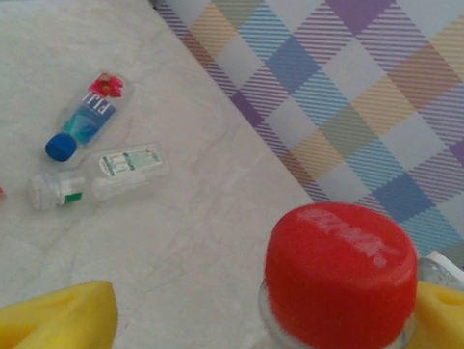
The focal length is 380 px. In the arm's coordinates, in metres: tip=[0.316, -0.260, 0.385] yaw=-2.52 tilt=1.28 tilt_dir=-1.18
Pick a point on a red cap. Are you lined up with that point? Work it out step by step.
Red cap: at (342, 272)
Going straight down, the gripper lands at: (252, 300)
Gap right in the picture ≈ -0.005 m, after correcting for the viewing angle (in raw pixels, the point is right of the landing spot)
Gap up in the picture ≈ -0.007 m, after correcting for the viewing angle (in raw pixels, the point is above the landing spot)
Picture right, in the arm's axes = (cos(yaw), sin(yaw)) = (cos(-2.52), sin(-2.52)) = (-0.813, -0.582)
Picture up, in the arm's axes = (-sin(yaw), cos(yaw)) = (0.582, -0.813)
Move = gap right × picture right + gap up × picture up = -0.005 × (-0.813, -0.582) + (-0.007) × (0.582, -0.813) = (0.000, 0.009) m
Goal = tip + move = (0.316, -0.260) + (0.000, 0.009) = (0.316, -0.251) m
Distance to move = √(0.000² + 0.009²) = 0.009 m
Lined up (within 0.02 m)? 0.009 < 0.02, so yes
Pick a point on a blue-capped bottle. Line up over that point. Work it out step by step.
Blue-capped bottle: at (89, 113)
Going straight down, the gripper lands at: (252, 300)
Gap right in the picture ≈ -0.031 m
Gap up in the picture ≈ 0.333 m
Picture right, in the arm's axes = (cos(yaw), sin(yaw)) = (cos(-2.52), sin(-2.52)) = (-0.813, -0.582)
Picture up, in the arm's axes = (-sin(yaw), cos(yaw)) = (0.582, -0.813)
Move = gap right × picture right + gap up × picture up = -0.031 × (-0.813, -0.582) + 0.333 × (0.582, -0.813) = (0.219, -0.253) m
Goal = tip + move = (0.316, -0.260) + (0.219, -0.253) = (0.535, -0.513) m
Distance to move = √(0.219² + (-0.253)²) = 0.335 m
Lined up before the move (within 0.02 m)? 0.335 ≥ 0.02, so no
